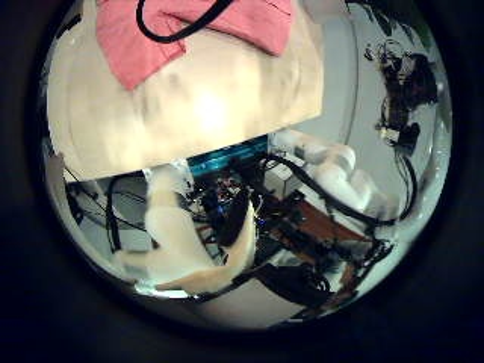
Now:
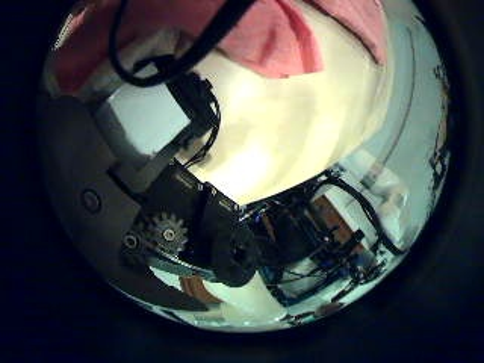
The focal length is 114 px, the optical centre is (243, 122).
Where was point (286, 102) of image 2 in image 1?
[186, 85]
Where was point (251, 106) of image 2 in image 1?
[171, 87]
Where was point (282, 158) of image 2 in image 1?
[193, 117]
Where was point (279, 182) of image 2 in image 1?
[200, 139]
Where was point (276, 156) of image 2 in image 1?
[189, 115]
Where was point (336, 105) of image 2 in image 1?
[224, 87]
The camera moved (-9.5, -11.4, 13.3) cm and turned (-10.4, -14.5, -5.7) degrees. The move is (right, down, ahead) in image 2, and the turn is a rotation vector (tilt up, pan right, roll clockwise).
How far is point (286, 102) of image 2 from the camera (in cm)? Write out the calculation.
Match in image 1: (186, 85)
Lens distortion: too large to triangulate
Depth by eye ≈ 10.0 cm
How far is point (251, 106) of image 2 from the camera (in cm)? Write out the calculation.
Match in image 1: (171, 87)
Lens distortion: too large to triangulate
Depth by eye ≈ 9.2 cm
